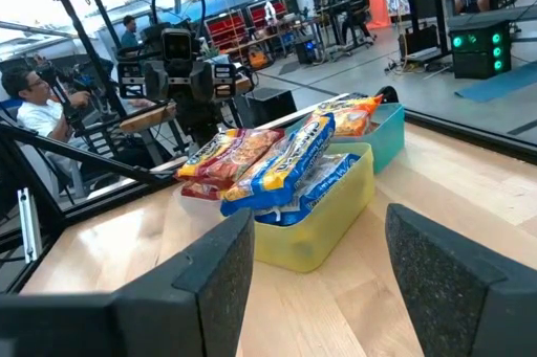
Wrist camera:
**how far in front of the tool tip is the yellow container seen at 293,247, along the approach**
Approximately 7.9 inches

